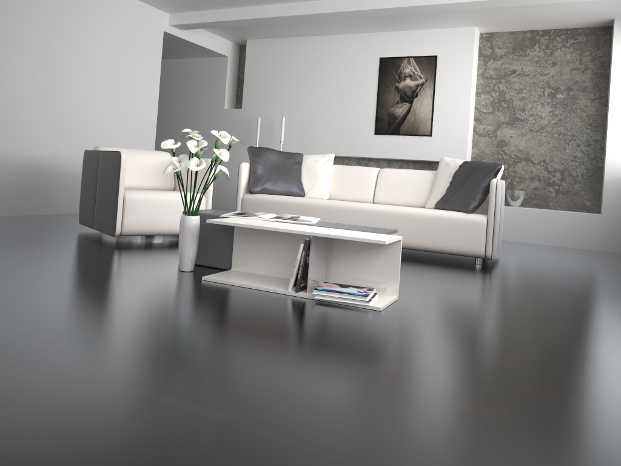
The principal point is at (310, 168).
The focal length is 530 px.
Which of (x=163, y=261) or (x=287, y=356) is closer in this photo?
(x=287, y=356)

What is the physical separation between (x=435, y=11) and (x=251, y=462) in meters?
5.15

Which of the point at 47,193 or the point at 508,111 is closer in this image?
the point at 47,193

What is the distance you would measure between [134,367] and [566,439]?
1.15 metres

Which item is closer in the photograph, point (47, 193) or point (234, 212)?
point (234, 212)

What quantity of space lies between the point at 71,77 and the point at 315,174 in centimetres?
275

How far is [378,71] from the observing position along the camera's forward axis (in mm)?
6915

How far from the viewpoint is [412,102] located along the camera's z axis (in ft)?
22.0

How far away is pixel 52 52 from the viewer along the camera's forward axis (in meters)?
5.33

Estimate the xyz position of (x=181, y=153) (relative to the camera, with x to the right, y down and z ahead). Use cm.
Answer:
(-201, -23, 829)

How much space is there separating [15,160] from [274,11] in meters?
3.12

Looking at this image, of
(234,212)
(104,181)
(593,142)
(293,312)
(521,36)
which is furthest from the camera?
(521,36)

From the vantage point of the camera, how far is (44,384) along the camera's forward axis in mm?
1372

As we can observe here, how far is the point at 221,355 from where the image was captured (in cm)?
167

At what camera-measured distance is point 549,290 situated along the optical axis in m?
3.18

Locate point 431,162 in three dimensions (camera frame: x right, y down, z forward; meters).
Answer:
(1.55, -0.08, 6.84)

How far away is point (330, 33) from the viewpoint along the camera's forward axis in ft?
23.5

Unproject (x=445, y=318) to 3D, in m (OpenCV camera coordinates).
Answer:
(0.59, 0.66, 2.35)

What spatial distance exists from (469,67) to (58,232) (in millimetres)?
4791

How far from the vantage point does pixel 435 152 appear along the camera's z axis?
6544mm

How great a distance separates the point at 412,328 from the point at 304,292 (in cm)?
63

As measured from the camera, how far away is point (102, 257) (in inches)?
127

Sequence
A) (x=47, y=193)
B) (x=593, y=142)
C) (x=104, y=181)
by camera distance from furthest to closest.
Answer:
1. (x=593, y=142)
2. (x=47, y=193)
3. (x=104, y=181)
